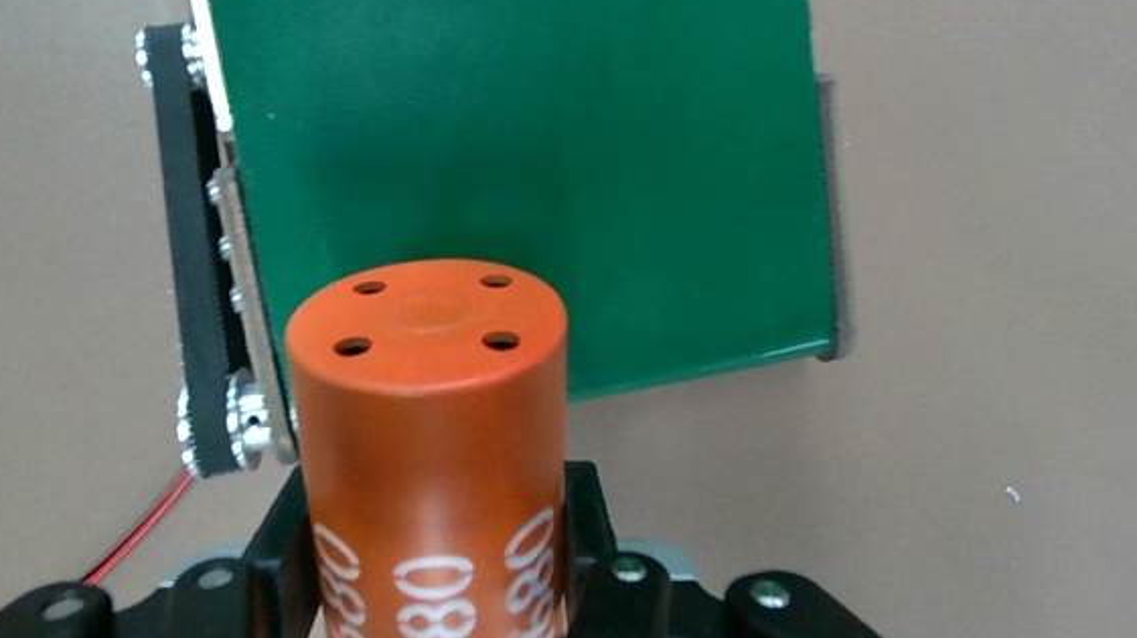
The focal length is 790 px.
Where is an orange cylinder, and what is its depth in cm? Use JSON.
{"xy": [428, 363], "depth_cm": 11.4}
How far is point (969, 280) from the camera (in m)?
0.29
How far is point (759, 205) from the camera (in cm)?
20.7
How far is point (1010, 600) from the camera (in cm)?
31.0
